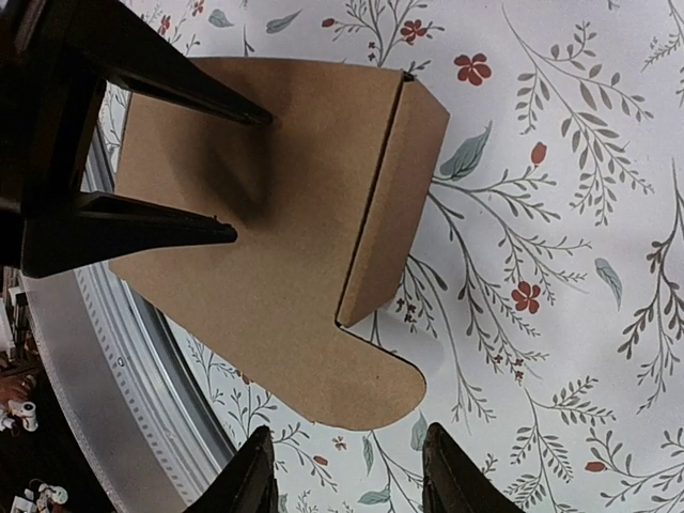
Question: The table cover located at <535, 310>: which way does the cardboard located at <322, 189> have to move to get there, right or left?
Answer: right

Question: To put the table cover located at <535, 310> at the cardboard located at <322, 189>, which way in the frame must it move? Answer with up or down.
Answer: up

